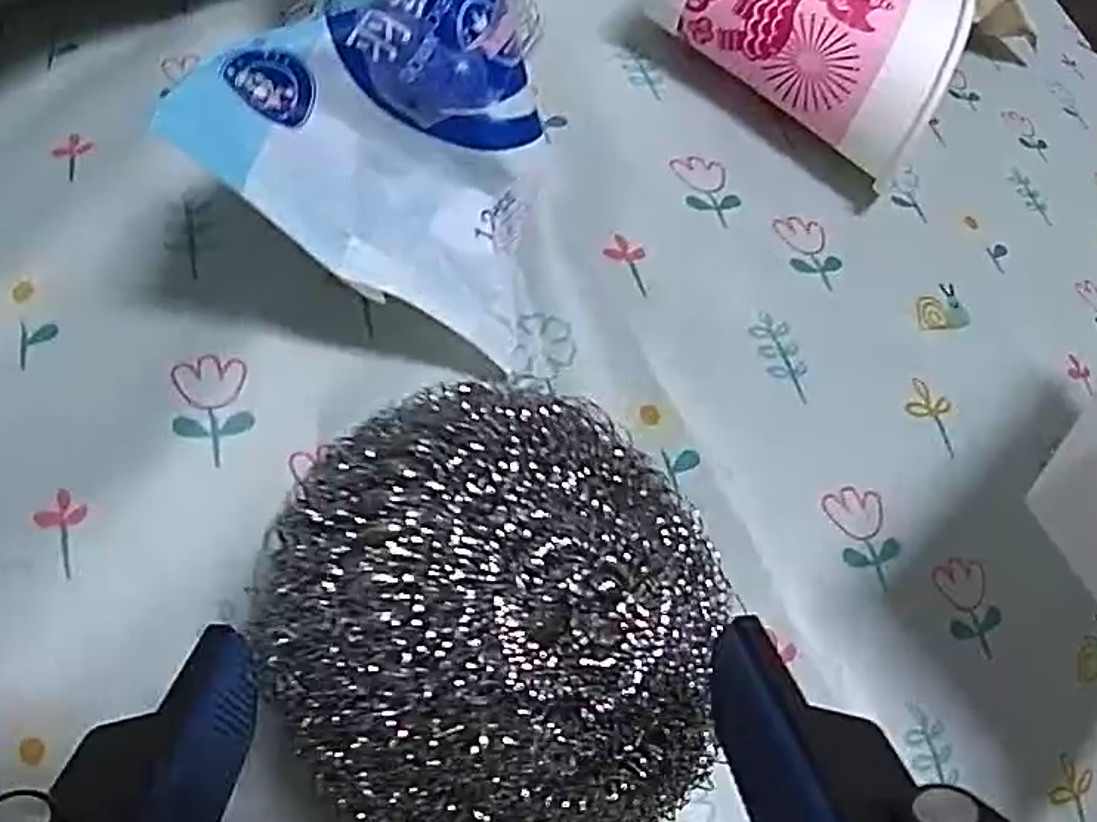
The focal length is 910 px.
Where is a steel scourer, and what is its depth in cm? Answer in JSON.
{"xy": [491, 634], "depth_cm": 11.8}
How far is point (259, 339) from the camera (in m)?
0.182
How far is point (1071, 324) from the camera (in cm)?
22.6
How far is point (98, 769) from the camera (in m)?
0.081
